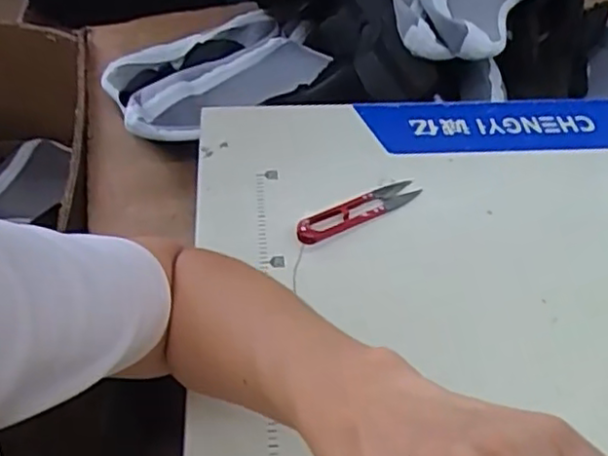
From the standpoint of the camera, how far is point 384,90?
77.7 centimetres

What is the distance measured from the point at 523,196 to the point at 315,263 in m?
0.19

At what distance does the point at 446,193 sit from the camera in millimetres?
576

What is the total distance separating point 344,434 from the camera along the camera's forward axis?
22.6cm

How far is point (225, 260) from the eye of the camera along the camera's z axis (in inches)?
15.32

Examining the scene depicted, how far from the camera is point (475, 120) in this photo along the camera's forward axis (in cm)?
64.7

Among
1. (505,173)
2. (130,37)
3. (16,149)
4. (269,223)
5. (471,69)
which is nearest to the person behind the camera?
(269,223)

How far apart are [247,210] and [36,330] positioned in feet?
0.94

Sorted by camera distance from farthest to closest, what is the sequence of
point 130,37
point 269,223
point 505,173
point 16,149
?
point 16,149 > point 130,37 > point 505,173 > point 269,223

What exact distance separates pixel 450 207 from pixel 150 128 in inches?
14.24

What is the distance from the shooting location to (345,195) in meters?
0.56

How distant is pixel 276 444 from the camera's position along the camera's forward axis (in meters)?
0.41

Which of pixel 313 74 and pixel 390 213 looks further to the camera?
pixel 313 74

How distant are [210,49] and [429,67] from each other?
0.29m

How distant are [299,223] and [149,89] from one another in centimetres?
34.9

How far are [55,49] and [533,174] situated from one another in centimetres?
68.4

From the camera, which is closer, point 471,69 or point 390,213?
point 390,213

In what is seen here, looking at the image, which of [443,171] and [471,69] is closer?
[443,171]

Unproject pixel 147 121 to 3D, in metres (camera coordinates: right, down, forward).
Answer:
(-0.175, -0.119, 0.749)

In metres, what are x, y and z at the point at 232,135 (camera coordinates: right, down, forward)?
(-0.065, -0.084, 0.610)

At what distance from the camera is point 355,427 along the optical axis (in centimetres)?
22.6

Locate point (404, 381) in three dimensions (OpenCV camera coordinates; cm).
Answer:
(3.6, 5.5, 24.2)

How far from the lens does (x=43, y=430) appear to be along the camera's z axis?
688mm
